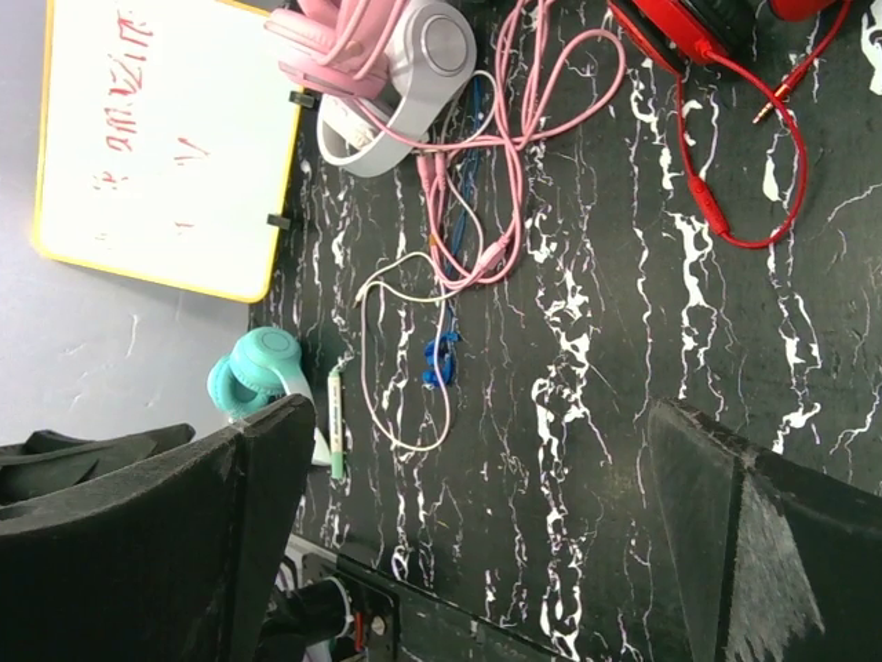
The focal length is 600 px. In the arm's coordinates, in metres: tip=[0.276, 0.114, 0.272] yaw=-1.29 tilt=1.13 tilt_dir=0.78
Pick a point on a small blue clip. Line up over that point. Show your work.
Small blue clip: pixel (441, 355)
Where the gripper would land: (824, 380)
Gap right in the picture ≈ -0.333 m
Gap up in the picture ≈ 0.020 m
Picture right, in the arm's axes = (cos(yaw), sin(yaw)) = (cos(-1.29), sin(-1.29)) = (0.277, -0.961)
Picture up, in the arm's axes = (-sin(yaw), cos(yaw)) = (0.961, 0.277)
Move = gap right × picture right + gap up × picture up = -0.333 × (0.277, -0.961) + 0.020 × (0.961, 0.277) = (-0.073, 0.326) m
New position = tip + move = (0.276, 0.114) + (-0.073, 0.326) = (0.203, 0.440) m
Length of the move = √((-0.073)² + 0.326²) = 0.334 m
Lined up already (within 0.02 m)? 0.334 ≥ 0.02, so no
